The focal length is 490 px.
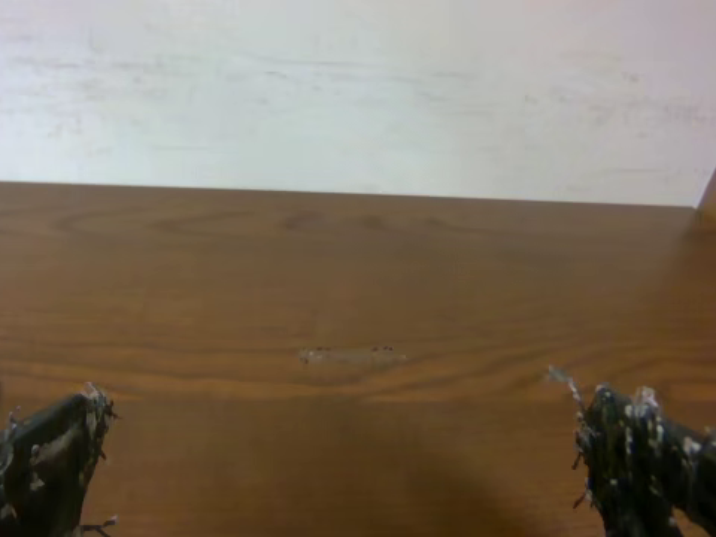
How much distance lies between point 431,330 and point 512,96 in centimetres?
32.3

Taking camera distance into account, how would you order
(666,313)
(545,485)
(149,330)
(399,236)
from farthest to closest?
(399,236) → (666,313) → (149,330) → (545,485)

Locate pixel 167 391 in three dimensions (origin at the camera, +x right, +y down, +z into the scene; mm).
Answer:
(-124, 80, 309)

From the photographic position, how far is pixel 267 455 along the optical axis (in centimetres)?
27.7

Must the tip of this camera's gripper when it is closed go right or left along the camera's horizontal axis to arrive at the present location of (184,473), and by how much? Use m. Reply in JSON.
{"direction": "left", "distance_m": 0.090}

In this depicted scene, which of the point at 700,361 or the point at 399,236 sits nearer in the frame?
the point at 700,361

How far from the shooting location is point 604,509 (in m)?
0.090

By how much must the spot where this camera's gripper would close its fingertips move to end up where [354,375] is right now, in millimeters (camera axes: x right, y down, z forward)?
(3, 40, 245)

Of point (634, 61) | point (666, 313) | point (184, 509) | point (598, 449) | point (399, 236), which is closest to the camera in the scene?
point (598, 449)

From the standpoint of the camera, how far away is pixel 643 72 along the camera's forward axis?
0.562m

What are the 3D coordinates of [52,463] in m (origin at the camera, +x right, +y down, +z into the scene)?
(-0.051, 0.032, 0.077)

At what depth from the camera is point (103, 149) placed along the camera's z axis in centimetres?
54.8

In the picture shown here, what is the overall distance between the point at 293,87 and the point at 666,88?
42.9 centimetres

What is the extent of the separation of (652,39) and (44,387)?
0.666m

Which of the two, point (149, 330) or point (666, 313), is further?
point (666, 313)

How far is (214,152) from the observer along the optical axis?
56.3 cm

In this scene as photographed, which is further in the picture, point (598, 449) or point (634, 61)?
point (634, 61)

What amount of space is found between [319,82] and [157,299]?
298mm

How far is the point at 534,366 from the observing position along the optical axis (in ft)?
1.198

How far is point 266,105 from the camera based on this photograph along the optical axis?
0.540 m

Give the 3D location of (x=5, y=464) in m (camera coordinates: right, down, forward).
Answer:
(-0.051, 0.028, 0.067)

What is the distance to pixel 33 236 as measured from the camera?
1.499 ft

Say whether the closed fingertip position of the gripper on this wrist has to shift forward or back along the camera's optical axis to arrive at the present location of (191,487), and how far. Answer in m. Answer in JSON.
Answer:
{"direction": "forward", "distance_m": 0.160}

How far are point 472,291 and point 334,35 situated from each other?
304 millimetres

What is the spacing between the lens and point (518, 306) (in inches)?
16.86

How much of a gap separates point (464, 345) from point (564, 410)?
82 millimetres

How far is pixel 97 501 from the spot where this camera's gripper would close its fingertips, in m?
0.214
